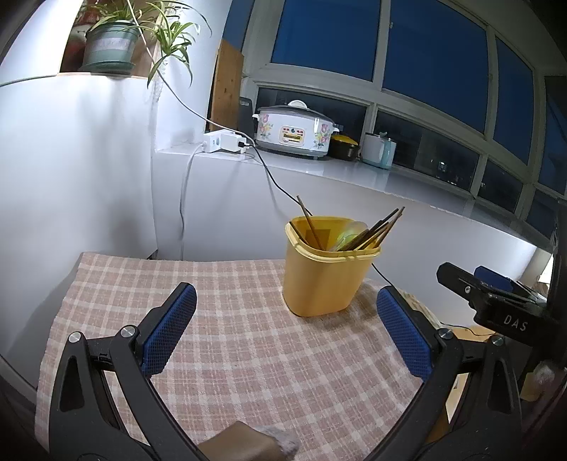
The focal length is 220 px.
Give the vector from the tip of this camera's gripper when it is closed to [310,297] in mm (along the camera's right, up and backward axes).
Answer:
(40, -76, -185)

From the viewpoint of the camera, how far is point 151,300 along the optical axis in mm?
298

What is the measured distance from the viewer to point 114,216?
1.357ft

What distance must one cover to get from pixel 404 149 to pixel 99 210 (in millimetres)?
1414

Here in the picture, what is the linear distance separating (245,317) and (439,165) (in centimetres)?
140.9

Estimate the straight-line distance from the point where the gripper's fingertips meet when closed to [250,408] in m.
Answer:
0.195

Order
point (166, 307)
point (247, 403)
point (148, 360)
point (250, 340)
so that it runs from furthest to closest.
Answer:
point (250, 340), point (247, 403), point (166, 307), point (148, 360)

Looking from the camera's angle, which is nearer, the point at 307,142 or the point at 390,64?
the point at 307,142

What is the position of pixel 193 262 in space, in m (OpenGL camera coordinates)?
(-0.185, -0.078, -0.414)

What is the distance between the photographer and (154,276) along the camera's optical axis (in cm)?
35.0

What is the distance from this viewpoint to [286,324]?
32.3 cm

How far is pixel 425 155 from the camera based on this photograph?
1.093 meters

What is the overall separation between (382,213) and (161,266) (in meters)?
0.499

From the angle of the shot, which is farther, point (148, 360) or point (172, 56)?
point (172, 56)

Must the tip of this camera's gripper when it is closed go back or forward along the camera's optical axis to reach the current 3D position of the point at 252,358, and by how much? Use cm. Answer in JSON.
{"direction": "forward", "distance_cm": 12.5}

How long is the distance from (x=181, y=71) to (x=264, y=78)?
67.6cm

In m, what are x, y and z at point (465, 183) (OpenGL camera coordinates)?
(1.253, 0.278, -1.103)

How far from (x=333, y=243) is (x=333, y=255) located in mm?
127

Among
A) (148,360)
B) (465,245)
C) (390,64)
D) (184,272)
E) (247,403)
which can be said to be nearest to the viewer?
(148,360)

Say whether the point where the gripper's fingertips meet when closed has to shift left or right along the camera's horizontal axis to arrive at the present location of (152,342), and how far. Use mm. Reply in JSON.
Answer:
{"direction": "left", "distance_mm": 45}

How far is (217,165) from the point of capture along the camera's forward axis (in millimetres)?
498

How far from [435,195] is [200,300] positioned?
0.776 meters

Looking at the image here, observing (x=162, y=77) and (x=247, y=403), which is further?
(x=162, y=77)

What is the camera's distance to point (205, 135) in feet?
1.701

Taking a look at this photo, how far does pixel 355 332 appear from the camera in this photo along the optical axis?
31.8 centimetres

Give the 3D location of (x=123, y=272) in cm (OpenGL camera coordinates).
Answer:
(-31.1, -9.3, -33.1)

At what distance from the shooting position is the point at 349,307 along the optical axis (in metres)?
0.373
